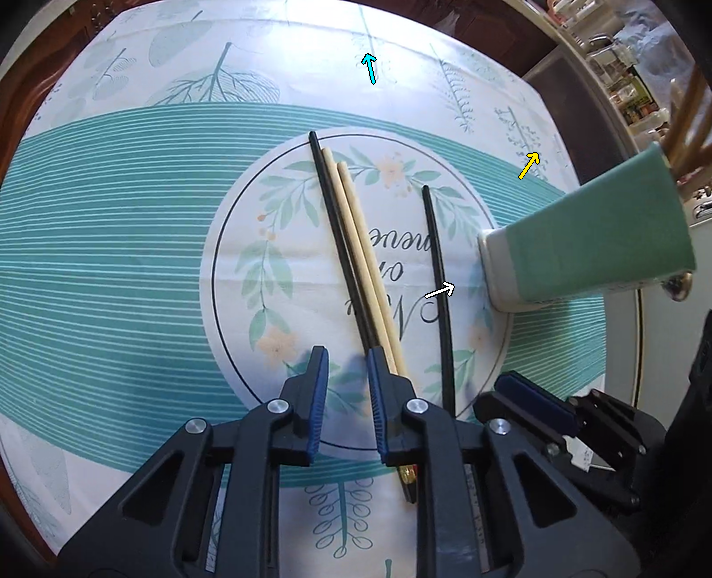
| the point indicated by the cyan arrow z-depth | 7.3 inches |
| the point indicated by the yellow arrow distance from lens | 9.5 inches |
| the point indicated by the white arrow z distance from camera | 6.5 inches |
